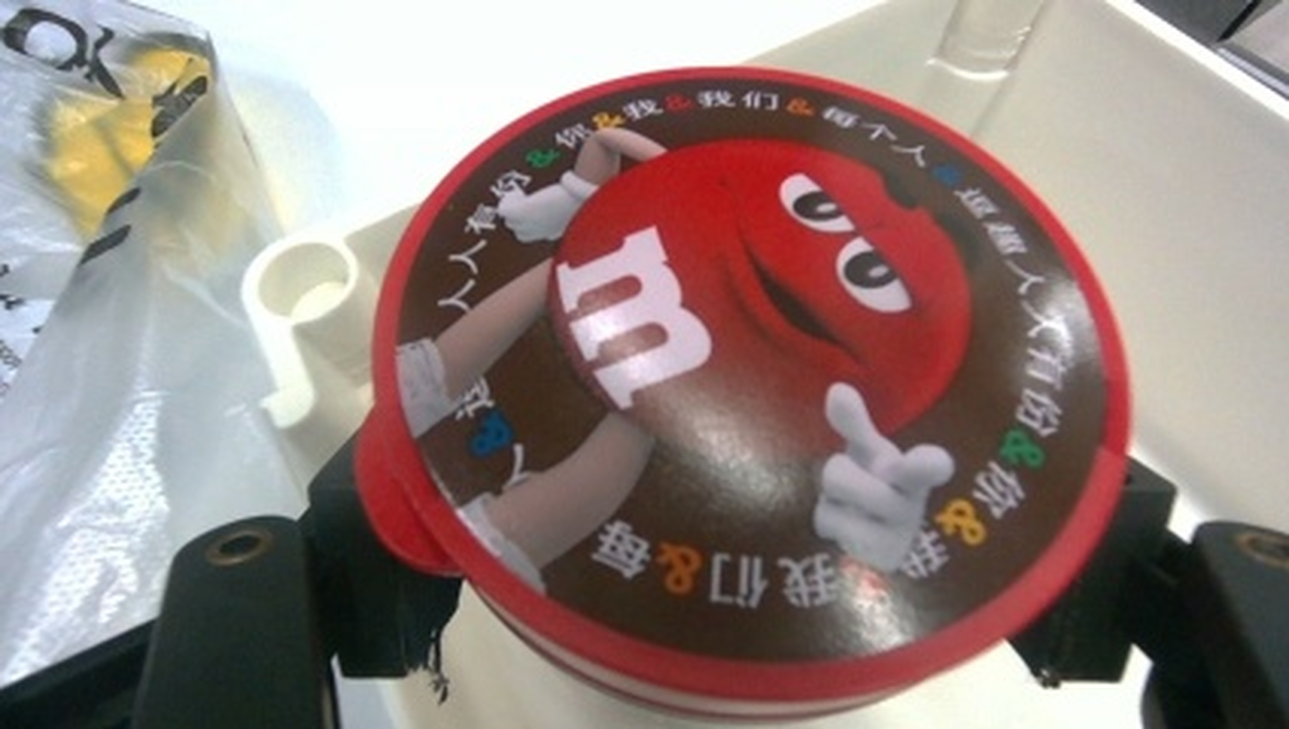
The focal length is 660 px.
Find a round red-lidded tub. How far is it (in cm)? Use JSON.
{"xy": [746, 432], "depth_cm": 4.5}
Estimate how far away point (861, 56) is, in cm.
15.9
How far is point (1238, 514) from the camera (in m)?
0.171
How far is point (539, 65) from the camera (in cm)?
25.6
